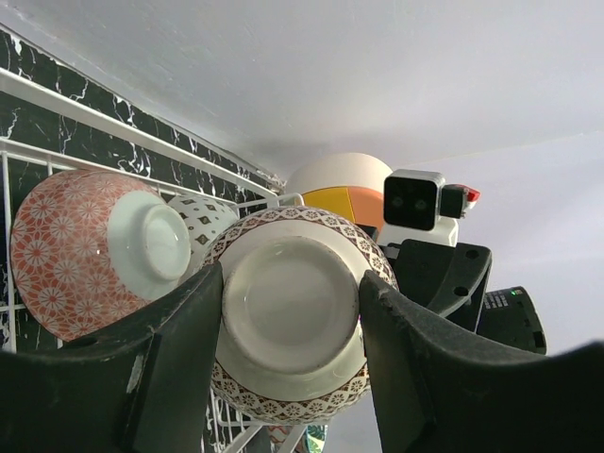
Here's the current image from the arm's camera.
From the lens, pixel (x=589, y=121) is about 70.5 cm away.
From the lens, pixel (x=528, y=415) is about 4.5 cm away.
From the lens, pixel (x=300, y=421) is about 16.0 cm away.
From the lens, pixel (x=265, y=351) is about 13.9 cm away.
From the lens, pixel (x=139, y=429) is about 6.9 cm away.
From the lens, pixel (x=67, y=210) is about 20.0 cm away.
